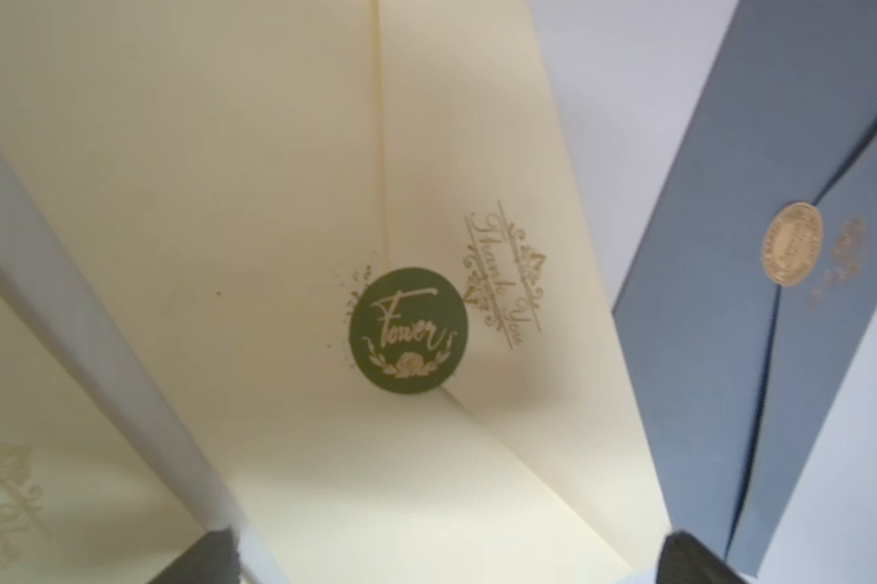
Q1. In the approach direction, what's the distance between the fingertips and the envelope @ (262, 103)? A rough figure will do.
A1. 4 cm

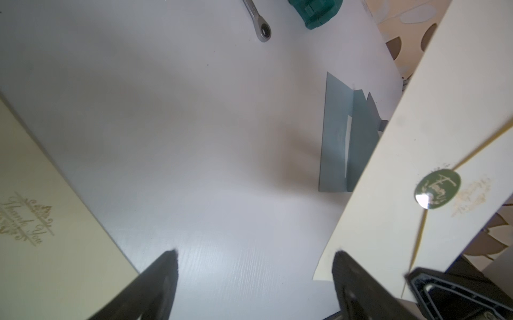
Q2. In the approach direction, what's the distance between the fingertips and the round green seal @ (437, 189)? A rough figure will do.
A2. 5 cm

